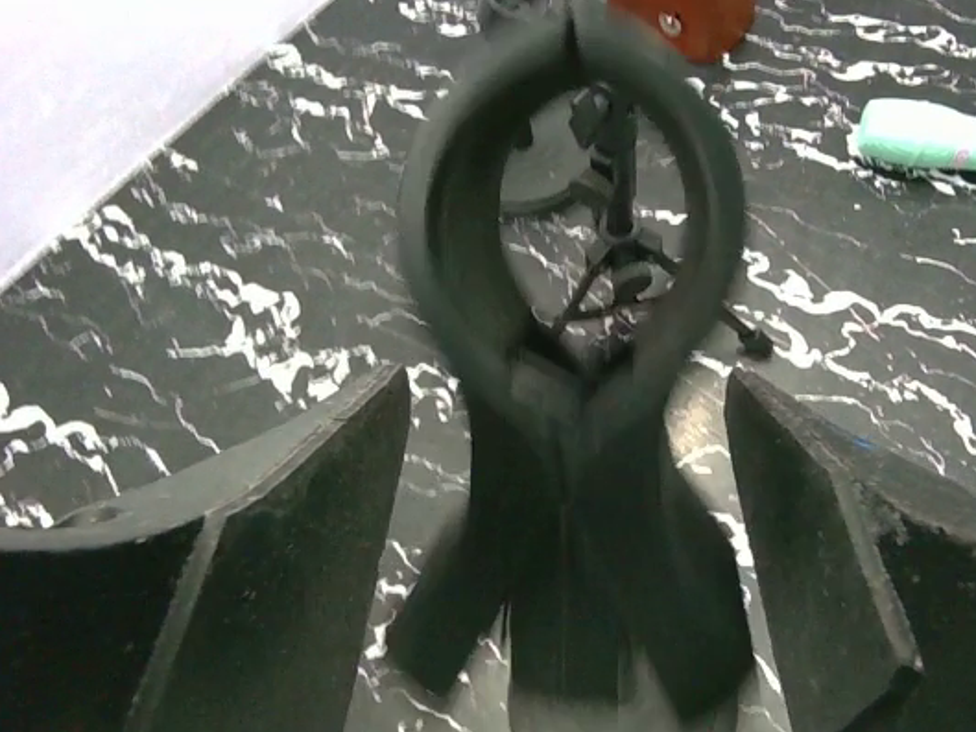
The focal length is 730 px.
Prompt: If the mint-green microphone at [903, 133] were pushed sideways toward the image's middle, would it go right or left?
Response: Left

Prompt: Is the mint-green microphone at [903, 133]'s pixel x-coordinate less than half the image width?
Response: No

